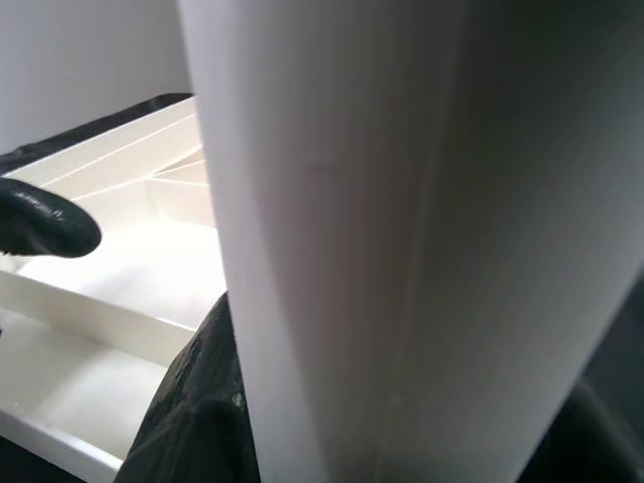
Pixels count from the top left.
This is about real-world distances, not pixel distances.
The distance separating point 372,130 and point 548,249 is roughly 1 inch.
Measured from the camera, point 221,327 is 3 inches away.
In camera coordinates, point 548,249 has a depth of 2 inches.
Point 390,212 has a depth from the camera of 2 inches.
